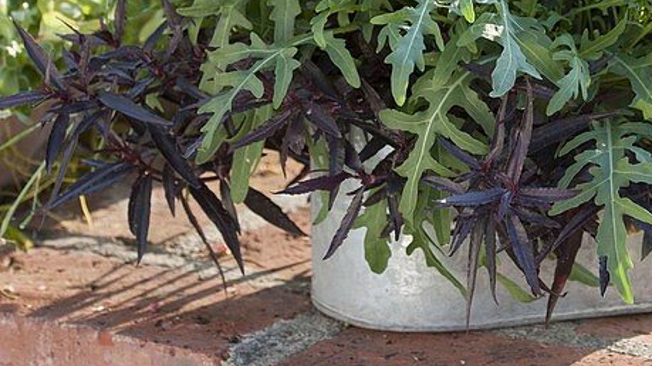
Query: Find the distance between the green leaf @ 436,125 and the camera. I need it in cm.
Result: It's 154.5 cm away.
